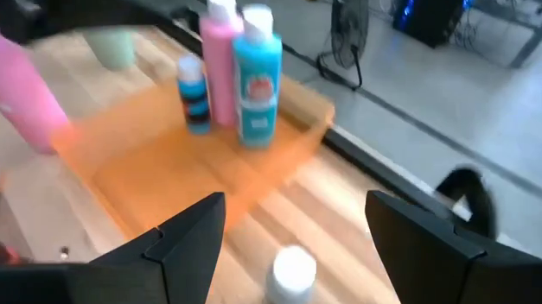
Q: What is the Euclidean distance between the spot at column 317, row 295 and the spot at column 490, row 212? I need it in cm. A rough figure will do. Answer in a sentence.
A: As the crow flies, the spot at column 317, row 295 to the spot at column 490, row 212 is 19 cm.
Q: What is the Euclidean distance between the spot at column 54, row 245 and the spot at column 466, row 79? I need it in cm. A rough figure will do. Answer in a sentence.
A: As the crow flies, the spot at column 54, row 245 to the spot at column 466, row 79 is 255 cm.
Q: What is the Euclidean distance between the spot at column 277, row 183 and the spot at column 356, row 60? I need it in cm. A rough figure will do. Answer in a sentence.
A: As the crow flies, the spot at column 277, row 183 to the spot at column 356, row 60 is 157 cm.
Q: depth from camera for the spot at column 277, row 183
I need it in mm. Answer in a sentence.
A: The camera sees the spot at column 277, row 183 at a depth of 325 mm.
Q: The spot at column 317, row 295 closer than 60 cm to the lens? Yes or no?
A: Yes.
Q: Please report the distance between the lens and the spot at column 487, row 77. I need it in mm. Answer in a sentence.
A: The spot at column 487, row 77 appears at a camera distance of 2107 mm.
